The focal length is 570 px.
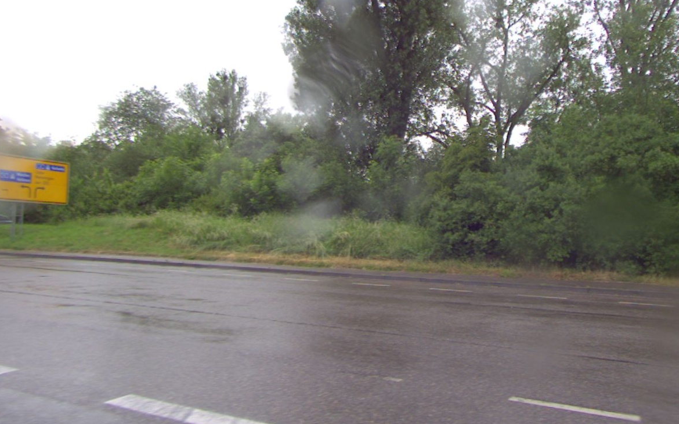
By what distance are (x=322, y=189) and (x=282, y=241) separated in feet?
30.2

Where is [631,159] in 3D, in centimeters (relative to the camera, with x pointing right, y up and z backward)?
(764, 133, -1442)

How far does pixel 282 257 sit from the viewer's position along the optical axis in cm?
1840

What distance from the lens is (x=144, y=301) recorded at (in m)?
9.38

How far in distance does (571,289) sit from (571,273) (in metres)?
2.07

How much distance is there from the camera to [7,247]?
22632 millimetres

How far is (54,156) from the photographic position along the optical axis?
35561mm

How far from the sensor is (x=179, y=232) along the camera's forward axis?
22.0 meters

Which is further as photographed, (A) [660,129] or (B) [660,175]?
(A) [660,129]

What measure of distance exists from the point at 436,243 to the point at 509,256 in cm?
220

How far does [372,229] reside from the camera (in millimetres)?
18440

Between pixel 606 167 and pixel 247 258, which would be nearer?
pixel 606 167

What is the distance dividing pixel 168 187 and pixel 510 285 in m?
23.8

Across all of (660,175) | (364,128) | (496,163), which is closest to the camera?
(660,175)

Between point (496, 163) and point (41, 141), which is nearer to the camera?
point (496, 163)

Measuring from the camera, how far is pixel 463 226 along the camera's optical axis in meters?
16.4

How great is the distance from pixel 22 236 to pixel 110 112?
35.1 m

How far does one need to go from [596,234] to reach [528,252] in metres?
1.75

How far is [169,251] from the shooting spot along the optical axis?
68.4 ft

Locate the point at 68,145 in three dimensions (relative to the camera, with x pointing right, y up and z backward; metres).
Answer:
(-16.71, 3.93, -36.96)

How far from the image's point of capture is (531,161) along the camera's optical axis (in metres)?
16.2

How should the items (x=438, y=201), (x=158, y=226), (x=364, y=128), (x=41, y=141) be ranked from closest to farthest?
(x=438, y=201) → (x=158, y=226) → (x=364, y=128) → (x=41, y=141)

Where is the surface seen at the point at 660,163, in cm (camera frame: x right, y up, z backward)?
(838, 123, -1432)
